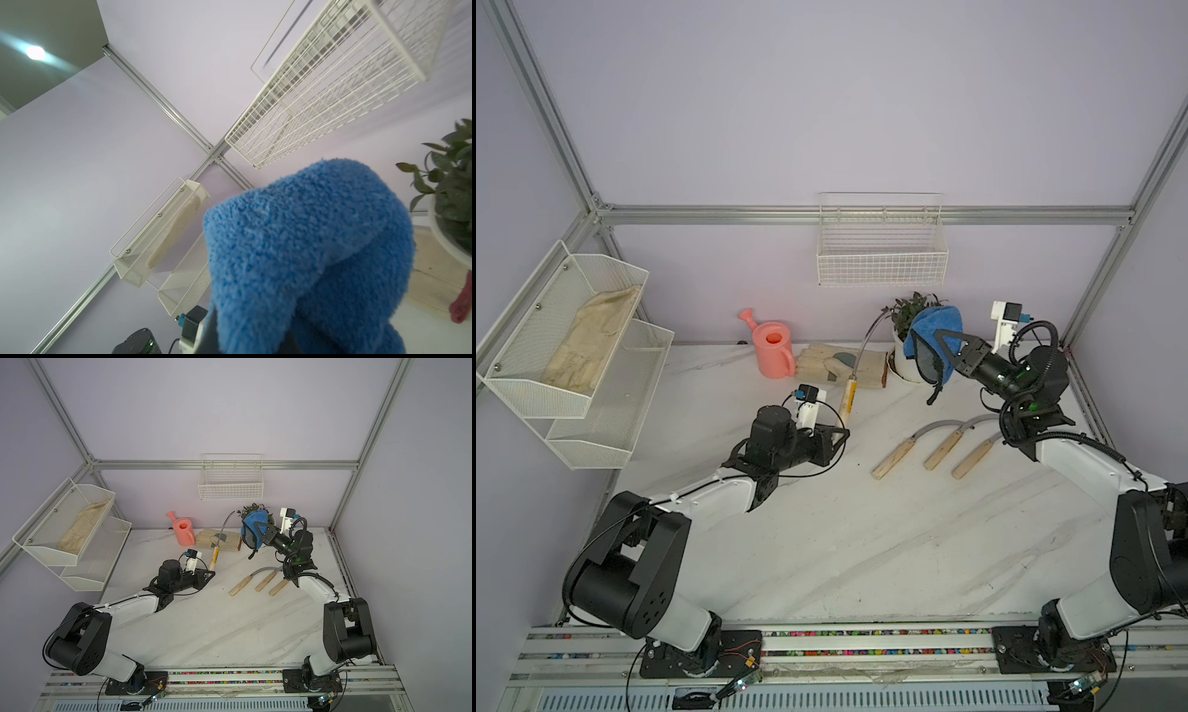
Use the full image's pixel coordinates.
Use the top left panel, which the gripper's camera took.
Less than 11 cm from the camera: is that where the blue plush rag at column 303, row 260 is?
yes
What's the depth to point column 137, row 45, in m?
Maybe 0.652 m.
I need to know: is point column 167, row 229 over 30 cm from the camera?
yes
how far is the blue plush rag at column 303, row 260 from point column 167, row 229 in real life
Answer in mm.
I'd say 618 mm.
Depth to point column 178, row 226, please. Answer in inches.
25.2 in or so.
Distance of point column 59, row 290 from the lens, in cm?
I'd estimate 62.2 cm.
